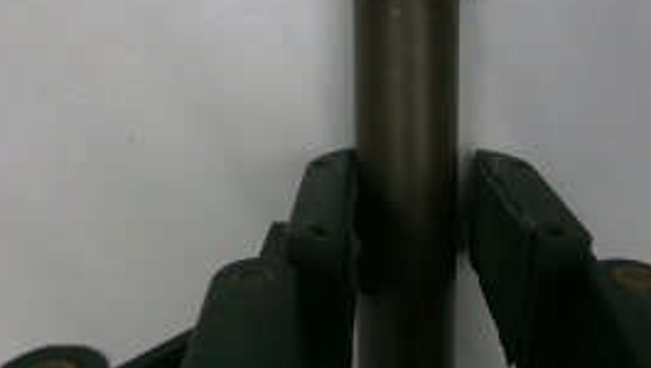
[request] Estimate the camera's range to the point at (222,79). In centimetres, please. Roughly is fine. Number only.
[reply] 11
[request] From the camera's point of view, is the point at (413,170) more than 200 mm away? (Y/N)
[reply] N
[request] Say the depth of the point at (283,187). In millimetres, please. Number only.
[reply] 111
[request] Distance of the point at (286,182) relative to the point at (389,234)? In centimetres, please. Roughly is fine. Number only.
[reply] 3
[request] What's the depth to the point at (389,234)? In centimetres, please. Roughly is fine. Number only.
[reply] 8
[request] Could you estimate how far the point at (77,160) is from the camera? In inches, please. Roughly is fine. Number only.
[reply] 4
